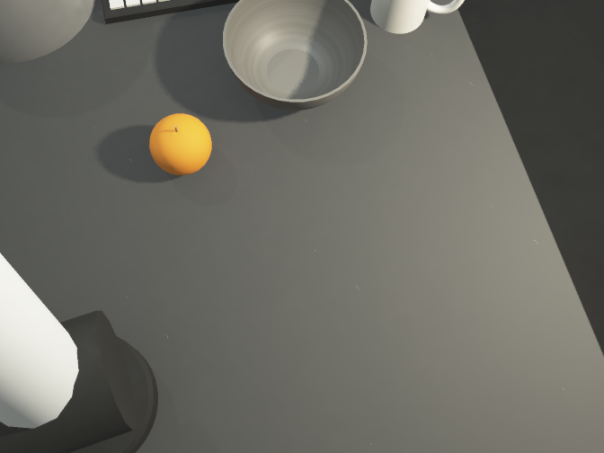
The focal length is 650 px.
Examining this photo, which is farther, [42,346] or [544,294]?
[544,294]

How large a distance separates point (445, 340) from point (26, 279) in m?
0.434

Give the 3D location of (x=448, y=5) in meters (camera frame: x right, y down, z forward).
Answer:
(0.169, -0.254, 0.751)

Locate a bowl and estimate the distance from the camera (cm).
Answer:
(294, 49), 76.5 cm

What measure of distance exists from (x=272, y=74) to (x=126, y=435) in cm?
42.2

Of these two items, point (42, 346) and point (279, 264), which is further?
point (279, 264)

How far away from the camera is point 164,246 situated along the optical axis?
68.1cm

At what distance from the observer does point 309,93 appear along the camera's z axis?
74.5 centimetres

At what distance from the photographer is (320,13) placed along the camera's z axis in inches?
29.41

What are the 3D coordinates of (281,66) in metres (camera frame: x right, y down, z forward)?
(-0.024, -0.186, 0.756)

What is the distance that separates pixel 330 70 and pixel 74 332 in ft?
1.399

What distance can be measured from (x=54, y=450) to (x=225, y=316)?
22.2cm

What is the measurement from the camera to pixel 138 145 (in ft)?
2.358

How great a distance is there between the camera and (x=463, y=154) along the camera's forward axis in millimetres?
734

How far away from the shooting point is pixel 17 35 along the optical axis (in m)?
0.703

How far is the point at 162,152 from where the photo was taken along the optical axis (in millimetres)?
661

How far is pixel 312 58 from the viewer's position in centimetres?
76.2
